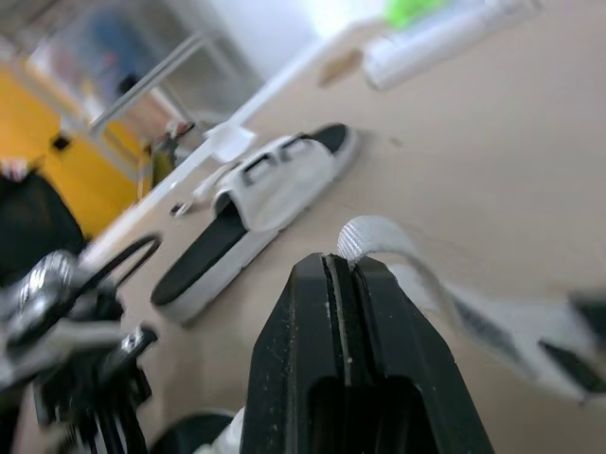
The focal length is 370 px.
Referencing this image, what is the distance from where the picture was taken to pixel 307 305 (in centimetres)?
6.7

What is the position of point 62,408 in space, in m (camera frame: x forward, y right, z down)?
(0.217, -0.144, 0.107)

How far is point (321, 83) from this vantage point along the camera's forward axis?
0.593 m

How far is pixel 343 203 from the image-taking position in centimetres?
32.9

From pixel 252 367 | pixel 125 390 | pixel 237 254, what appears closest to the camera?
pixel 252 367

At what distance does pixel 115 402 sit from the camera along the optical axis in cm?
23.6

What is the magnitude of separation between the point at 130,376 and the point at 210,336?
71mm

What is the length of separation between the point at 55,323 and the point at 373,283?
0.200 metres

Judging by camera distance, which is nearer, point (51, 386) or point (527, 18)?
point (51, 386)

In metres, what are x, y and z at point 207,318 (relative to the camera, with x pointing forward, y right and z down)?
(0.323, -0.084, 0.078)

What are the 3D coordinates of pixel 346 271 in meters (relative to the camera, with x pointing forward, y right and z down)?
(0.080, 0.009, 0.009)

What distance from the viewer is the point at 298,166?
0.333 m

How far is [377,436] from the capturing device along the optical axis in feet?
0.199

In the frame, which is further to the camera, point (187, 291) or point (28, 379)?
point (187, 291)

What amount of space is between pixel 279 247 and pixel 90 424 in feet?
0.615

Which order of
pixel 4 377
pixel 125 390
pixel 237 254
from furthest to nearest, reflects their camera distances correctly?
pixel 237 254, pixel 125 390, pixel 4 377

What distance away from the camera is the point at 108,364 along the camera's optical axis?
0.737 ft

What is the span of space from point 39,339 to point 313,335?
0.201 meters

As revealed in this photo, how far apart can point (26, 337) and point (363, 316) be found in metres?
0.202

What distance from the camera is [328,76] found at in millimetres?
599

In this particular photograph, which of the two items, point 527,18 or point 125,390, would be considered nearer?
point 125,390

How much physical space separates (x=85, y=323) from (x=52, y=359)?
0.046m

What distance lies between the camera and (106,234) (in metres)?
0.710
